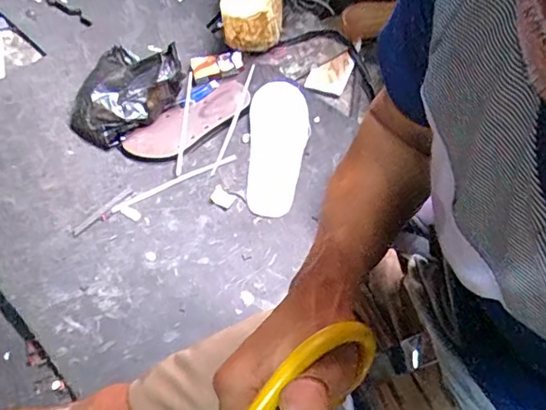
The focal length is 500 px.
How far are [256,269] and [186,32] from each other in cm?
51.1

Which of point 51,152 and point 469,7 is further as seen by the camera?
point 51,152

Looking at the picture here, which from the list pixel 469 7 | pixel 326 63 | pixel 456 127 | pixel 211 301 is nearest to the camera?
pixel 469 7

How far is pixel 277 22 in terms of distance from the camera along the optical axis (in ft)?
3.094

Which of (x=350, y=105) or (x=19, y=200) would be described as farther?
(x=350, y=105)

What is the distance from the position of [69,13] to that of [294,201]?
0.628 meters

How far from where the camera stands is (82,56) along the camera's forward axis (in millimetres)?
958

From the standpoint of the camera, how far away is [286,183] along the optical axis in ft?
2.753

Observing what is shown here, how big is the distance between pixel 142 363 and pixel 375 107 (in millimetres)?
483

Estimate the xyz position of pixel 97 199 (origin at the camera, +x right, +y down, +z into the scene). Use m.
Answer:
(-0.292, -0.010, 0.834)

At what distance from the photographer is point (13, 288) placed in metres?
0.726

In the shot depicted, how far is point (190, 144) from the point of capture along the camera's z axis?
880 millimetres

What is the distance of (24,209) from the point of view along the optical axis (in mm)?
803

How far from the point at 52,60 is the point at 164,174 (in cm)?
33.8

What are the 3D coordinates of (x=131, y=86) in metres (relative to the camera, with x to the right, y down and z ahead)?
(-0.247, -0.207, 0.873)

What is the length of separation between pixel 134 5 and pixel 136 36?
0.075 meters

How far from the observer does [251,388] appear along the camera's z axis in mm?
274

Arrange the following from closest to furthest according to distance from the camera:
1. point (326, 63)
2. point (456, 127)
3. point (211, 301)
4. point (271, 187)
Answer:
point (456, 127) < point (211, 301) < point (271, 187) < point (326, 63)

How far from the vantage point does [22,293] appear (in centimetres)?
72.4

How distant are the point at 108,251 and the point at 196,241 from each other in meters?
0.139

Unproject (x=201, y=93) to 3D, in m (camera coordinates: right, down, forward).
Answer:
(-0.132, -0.205, 0.923)

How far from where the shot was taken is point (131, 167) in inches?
34.04

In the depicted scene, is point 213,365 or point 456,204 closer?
point 456,204
